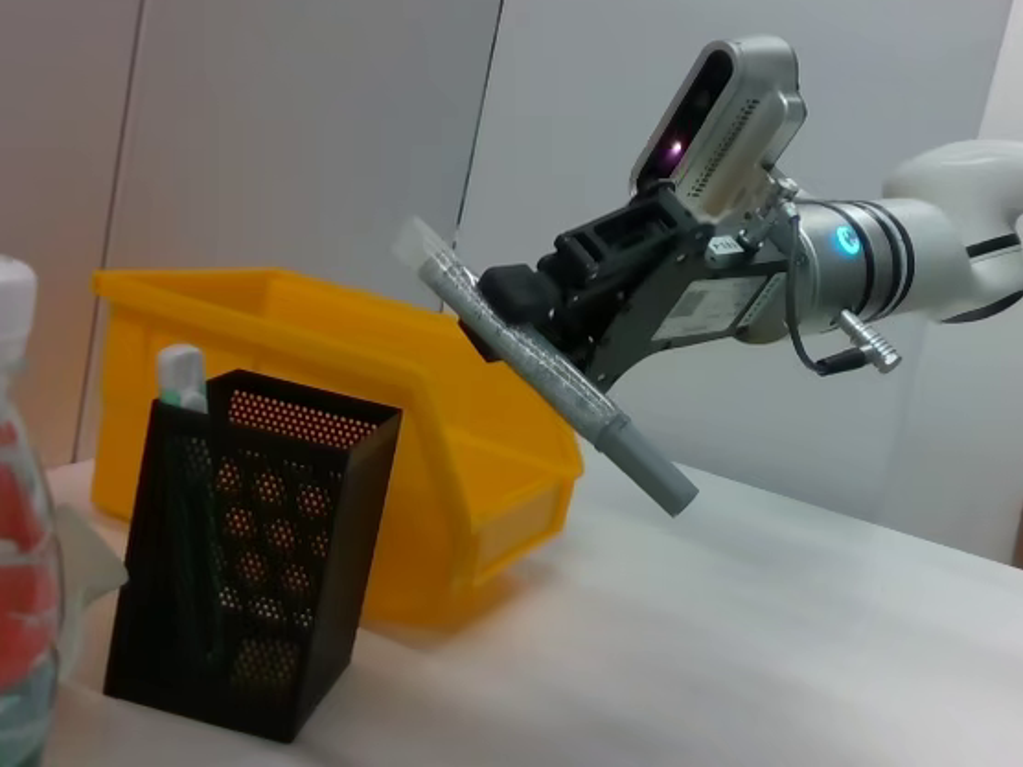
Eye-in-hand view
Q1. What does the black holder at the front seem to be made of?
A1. Perforated metal

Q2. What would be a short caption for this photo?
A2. Robot arm gripping a grey tube-shaped object

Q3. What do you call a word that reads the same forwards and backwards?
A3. A palindrome

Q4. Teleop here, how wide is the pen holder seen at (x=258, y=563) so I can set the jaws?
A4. approximately 97mm

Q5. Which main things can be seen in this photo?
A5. A robot arm holding a grey stick-like object, a yellow bin, a black holder with a pen-like item in it, and part of a clear bottle.

